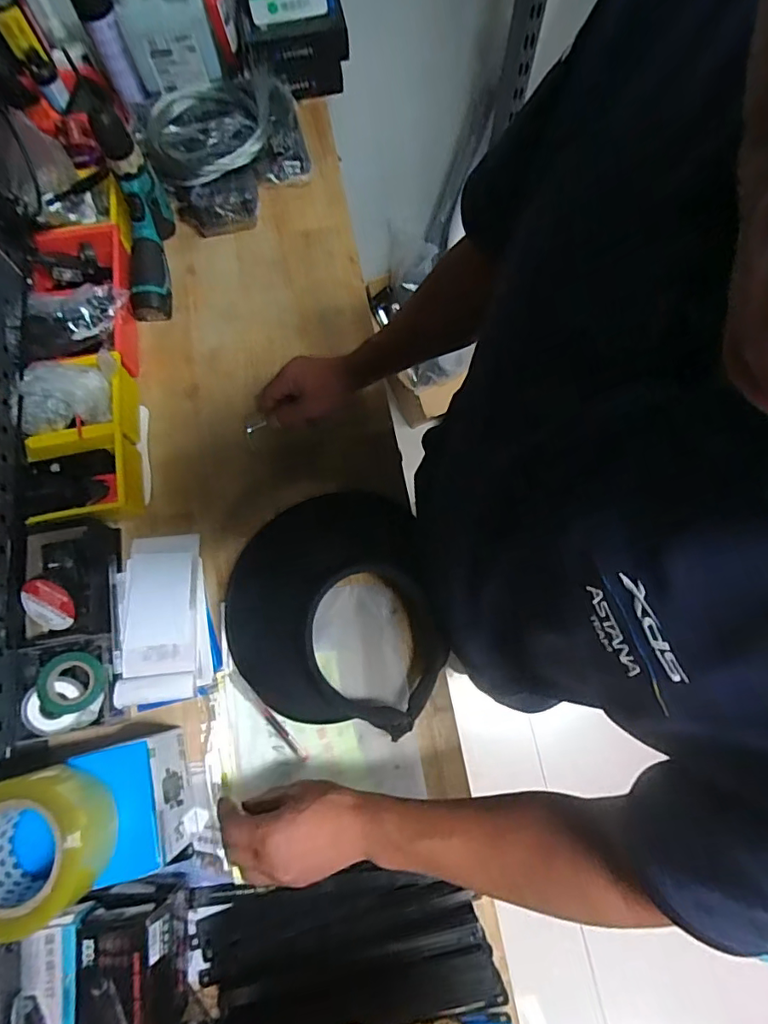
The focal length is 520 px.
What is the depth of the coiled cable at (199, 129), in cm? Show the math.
Opposite edges: (145, 149), (270, 118)
True span ≈ 19.0 cm
Span in the image = √((270 − 145)² + (149 − 118)²) = 129 px
Depth = focal length × true span / span in the image = 520 × 19.0 / 129 = 76.6 cm
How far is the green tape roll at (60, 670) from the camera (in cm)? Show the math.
Opposite edges: (35, 685), (107, 685)
True span ≈ 7.9 cm
Span in the image = 107 − 35 = 72 px
Depth = focal length × true span / span in the image = 520 × 7.9 / 72 = 57.1 cm
